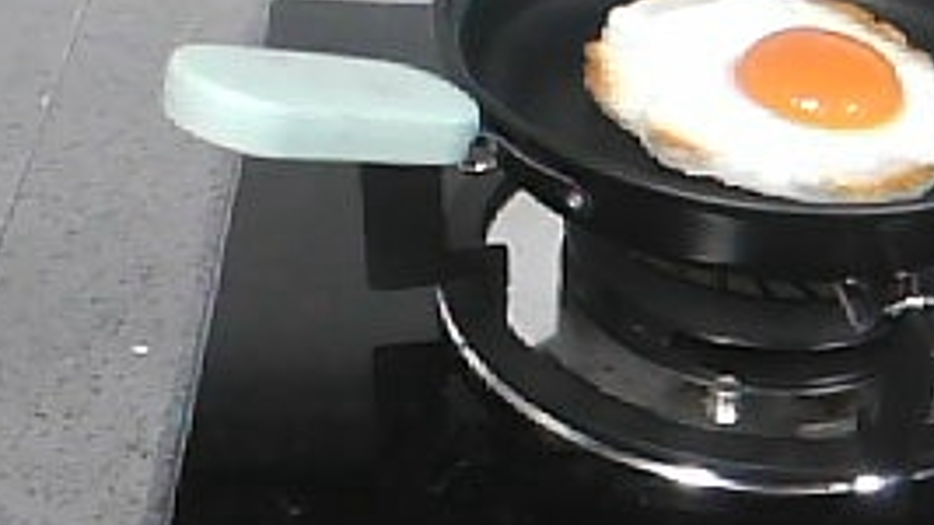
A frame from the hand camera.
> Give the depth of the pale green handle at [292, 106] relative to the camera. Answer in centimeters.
Roughly 31.6 cm from the viewpoint.
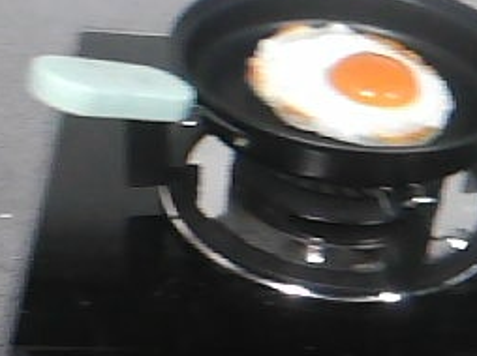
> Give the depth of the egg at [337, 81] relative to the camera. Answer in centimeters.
Roughly 41.6 cm from the viewpoint.
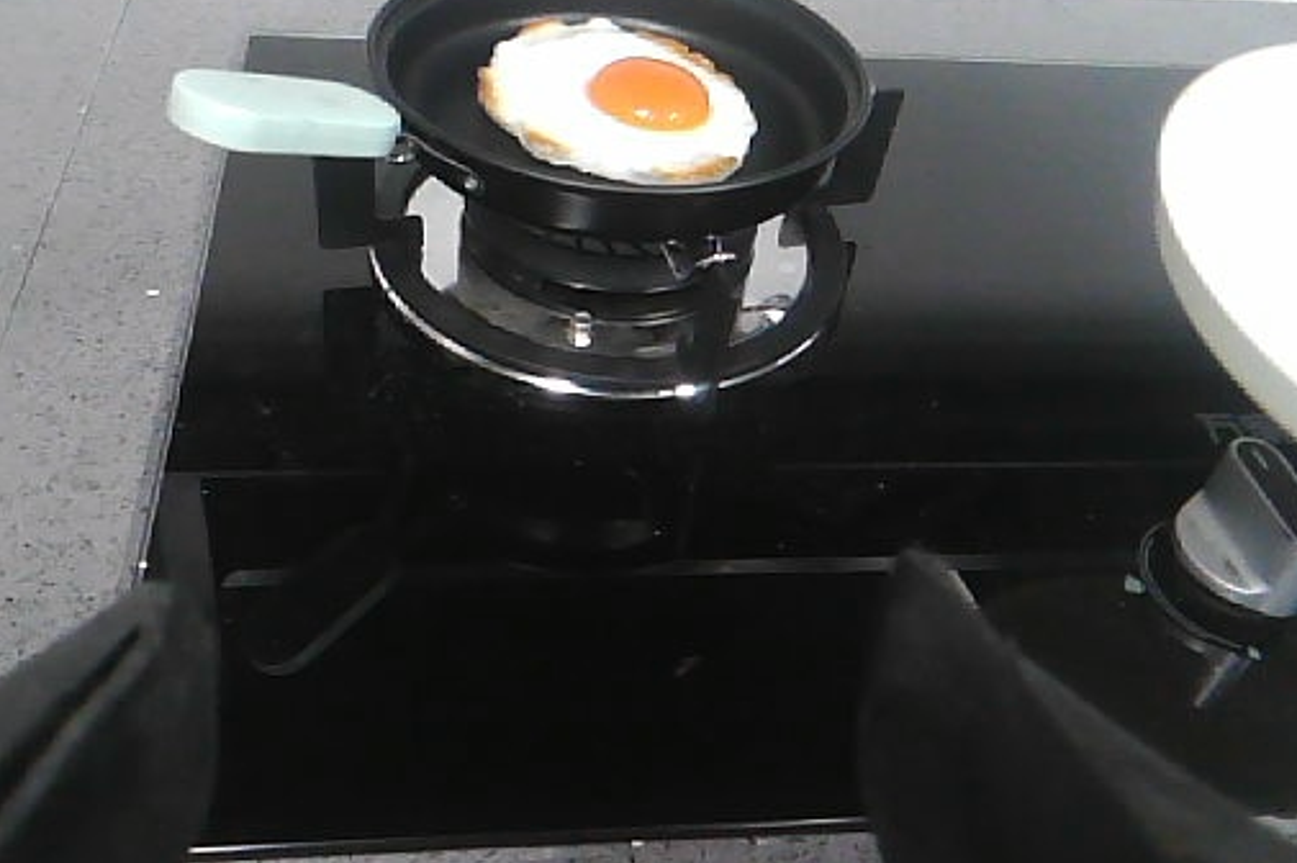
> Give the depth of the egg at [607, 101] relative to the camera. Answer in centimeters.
Roughly 41.4 cm from the viewpoint.
